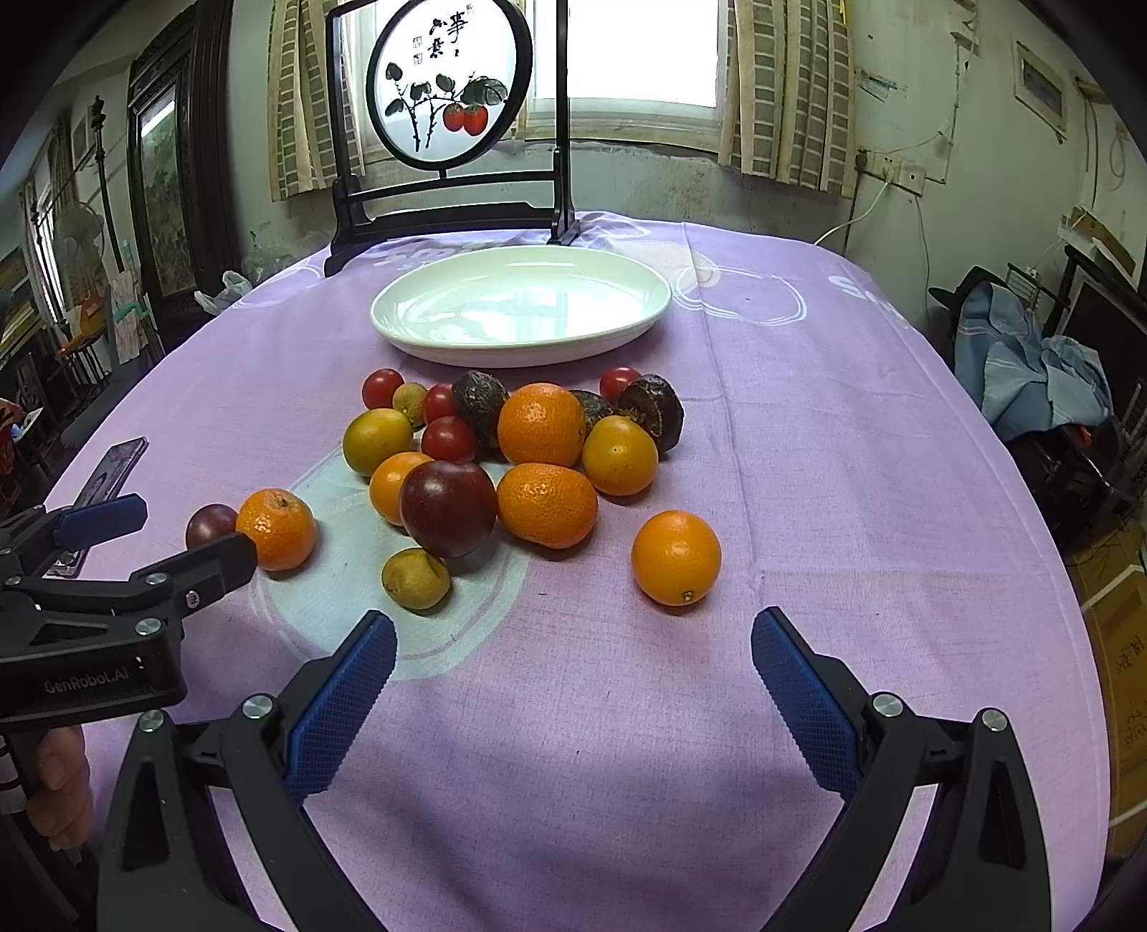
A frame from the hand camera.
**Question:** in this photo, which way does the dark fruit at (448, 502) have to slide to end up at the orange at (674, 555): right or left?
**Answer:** Right

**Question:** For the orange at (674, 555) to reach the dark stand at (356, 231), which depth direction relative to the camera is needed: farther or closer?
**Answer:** Farther

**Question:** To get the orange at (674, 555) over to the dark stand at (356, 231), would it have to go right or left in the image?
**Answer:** Left

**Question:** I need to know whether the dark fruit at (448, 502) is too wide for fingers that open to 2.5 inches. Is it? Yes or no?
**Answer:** No

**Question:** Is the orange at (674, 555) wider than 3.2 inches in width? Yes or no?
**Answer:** No

